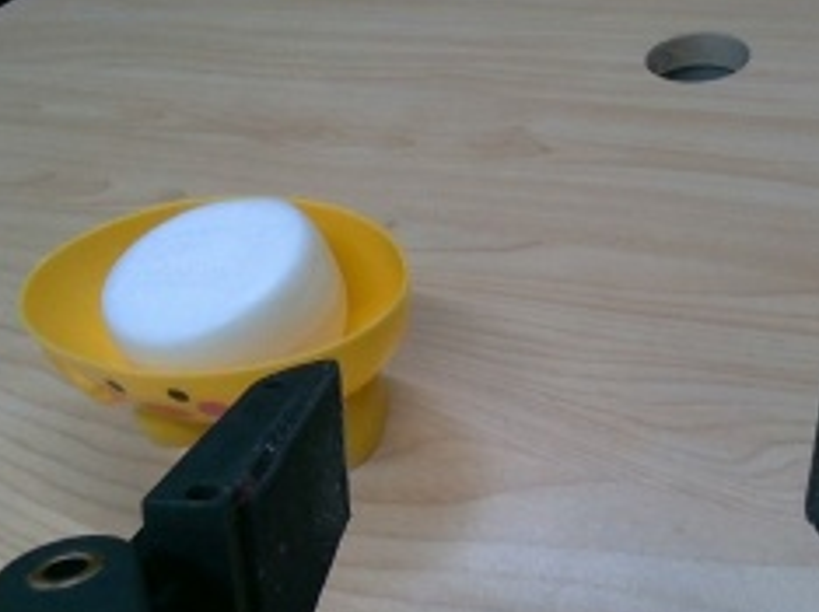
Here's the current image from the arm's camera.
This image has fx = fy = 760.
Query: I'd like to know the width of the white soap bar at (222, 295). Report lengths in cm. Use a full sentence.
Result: Side to side, the width of the white soap bar at (222, 295) is about 6.2 centimetres.
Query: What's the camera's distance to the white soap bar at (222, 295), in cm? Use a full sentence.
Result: The z-distance from the camera to the white soap bar at (222, 295) is 20.2 centimetres.
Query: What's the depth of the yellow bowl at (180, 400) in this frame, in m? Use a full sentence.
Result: Relative to the camera, the yellow bowl at (180, 400) sits at a depth of 0.204 metres.
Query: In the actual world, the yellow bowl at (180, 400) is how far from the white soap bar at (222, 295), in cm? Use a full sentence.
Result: The white soap bar at (222, 295) lies at a distance from the yellow bowl at (180, 400) of about 3.1 centimetres.
